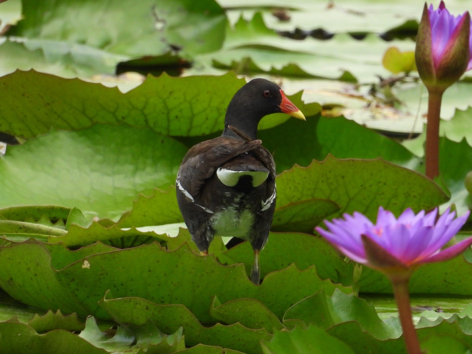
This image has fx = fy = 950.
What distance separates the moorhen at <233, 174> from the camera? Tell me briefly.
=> Roughly 99.4 cm.
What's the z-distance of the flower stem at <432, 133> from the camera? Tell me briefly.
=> Approximately 116.3 cm.
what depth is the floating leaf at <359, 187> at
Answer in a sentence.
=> It's 110.5 cm away.
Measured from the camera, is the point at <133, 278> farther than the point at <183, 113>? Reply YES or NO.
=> NO
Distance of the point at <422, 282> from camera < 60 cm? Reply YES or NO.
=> NO
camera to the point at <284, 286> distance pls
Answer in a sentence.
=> It's roughly 95.8 cm from the lens.
